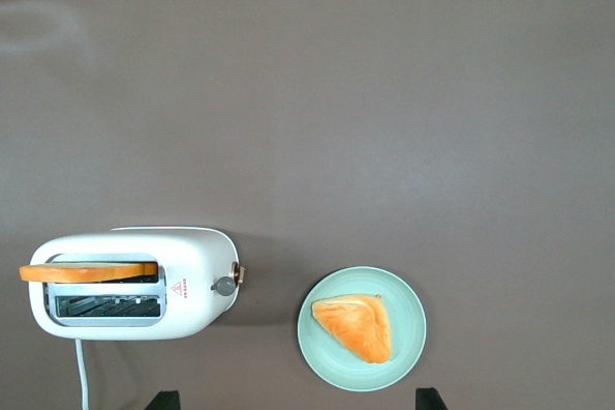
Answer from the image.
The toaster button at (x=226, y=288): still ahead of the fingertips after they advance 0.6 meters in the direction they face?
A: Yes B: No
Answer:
B: No
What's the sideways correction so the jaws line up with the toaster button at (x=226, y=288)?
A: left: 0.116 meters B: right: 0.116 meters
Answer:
A: left: 0.116 meters
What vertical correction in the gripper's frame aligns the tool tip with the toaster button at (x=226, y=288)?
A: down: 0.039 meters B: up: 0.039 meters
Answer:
A: down: 0.039 meters
